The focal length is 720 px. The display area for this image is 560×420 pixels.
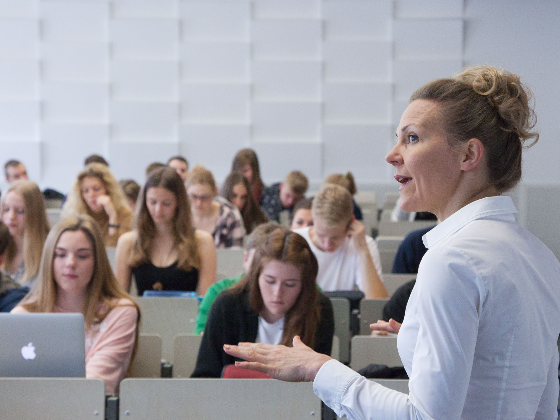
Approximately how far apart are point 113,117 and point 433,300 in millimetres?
8975

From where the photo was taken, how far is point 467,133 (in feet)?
3.64

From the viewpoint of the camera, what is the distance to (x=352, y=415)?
1.05 meters

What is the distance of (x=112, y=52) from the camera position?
31.3 ft

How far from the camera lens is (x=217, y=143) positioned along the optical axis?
9468mm

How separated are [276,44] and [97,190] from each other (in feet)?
16.6

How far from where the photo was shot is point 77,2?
31.1 feet

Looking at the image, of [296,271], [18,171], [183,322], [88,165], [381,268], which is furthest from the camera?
[18,171]

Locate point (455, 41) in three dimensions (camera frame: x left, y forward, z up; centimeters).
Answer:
(-224, 926, 215)

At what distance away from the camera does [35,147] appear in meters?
9.50

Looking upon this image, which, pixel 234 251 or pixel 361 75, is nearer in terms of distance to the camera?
pixel 234 251

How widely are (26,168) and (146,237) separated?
20.6 feet

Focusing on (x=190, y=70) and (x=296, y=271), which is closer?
(x=296, y=271)

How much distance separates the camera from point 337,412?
1076mm

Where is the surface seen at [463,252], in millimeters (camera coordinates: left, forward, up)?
(-258, 1009, -59)

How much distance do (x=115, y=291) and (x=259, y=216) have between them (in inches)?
123

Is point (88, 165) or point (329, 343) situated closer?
point (329, 343)

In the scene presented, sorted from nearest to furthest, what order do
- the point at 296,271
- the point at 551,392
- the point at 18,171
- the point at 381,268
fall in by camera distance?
the point at 551,392 < the point at 296,271 < the point at 381,268 < the point at 18,171

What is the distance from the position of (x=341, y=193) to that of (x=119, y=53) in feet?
21.2

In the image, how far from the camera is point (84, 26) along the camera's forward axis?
9.50 m

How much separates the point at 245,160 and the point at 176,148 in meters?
3.36

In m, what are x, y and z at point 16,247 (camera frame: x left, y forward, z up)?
(1.43, 3.89, -0.20)

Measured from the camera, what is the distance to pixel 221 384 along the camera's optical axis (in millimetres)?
2110
